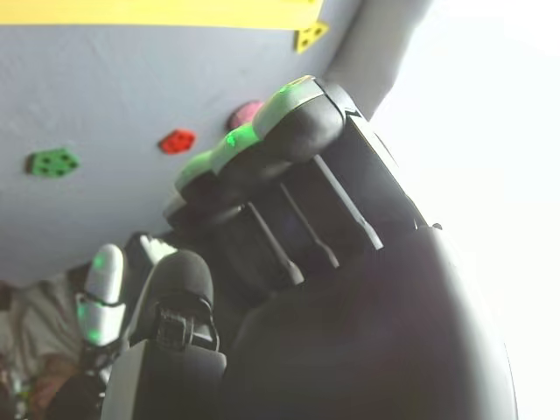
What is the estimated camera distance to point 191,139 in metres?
0.48

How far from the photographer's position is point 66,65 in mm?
275

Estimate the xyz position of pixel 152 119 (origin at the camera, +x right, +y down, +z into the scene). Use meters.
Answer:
(-0.205, -0.145, 0.402)

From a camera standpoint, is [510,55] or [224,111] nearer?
[510,55]

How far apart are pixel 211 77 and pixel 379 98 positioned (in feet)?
0.86

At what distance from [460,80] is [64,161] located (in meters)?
0.54

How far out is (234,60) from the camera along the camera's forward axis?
384mm

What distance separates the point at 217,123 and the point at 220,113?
0.03 m

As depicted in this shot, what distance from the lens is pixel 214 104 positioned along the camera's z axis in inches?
17.31

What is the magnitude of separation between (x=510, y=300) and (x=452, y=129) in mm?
311

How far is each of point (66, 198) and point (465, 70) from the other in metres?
0.61

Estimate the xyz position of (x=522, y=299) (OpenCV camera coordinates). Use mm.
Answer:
(373, 128, 477)

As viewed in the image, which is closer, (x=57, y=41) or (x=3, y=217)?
(x=57, y=41)

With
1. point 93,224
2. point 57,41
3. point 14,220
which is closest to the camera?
point 57,41

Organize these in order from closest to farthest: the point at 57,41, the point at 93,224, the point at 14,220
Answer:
the point at 57,41, the point at 14,220, the point at 93,224

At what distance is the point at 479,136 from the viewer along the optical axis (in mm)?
406

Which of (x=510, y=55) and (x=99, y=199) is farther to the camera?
(x=99, y=199)

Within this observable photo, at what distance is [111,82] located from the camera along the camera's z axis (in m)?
0.32

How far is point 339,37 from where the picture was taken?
452 mm

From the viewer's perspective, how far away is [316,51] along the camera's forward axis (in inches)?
17.89

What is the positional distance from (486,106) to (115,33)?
0.44 meters

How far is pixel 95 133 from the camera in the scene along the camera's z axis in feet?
1.21

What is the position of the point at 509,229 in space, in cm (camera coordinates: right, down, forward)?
(32.4, 1.0, 44.3)
